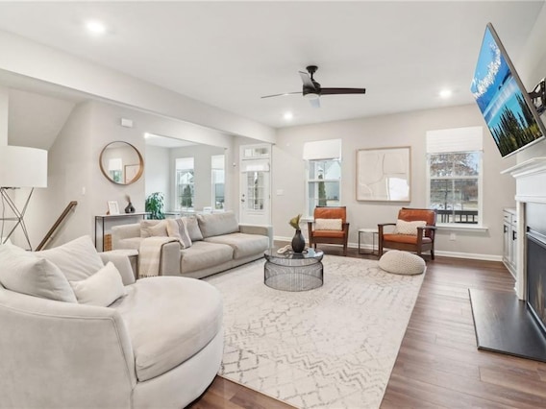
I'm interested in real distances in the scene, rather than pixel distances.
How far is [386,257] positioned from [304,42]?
3017mm

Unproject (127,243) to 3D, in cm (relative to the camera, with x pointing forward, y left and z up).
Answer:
(367, 173, -46)

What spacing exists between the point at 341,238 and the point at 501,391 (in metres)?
3.81

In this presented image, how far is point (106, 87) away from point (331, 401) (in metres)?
4.23

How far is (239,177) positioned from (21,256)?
639 cm

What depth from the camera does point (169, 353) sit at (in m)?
1.49

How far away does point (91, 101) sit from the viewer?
188 inches

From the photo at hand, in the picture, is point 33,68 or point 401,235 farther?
point 401,235

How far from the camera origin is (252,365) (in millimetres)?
2031

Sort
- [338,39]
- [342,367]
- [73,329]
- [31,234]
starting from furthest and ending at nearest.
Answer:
1. [31,234]
2. [338,39]
3. [342,367]
4. [73,329]

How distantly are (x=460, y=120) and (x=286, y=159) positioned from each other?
362cm

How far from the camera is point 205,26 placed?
297cm

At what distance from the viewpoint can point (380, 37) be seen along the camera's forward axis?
10.1 feet

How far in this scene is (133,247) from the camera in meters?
3.63

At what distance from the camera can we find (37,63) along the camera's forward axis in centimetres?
336

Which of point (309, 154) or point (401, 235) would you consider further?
point (309, 154)

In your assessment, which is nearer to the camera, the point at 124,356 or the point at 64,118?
the point at 124,356

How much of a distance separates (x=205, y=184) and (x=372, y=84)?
5.95 metres

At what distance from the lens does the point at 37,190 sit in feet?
18.6

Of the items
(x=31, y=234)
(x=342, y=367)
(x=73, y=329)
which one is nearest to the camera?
(x=73, y=329)

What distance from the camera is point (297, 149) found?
7.07m

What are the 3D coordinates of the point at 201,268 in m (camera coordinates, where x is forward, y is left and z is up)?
(3.86, 0.90, -0.81)

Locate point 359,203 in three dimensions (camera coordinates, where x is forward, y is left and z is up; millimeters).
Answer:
(6277, -1815, 31)
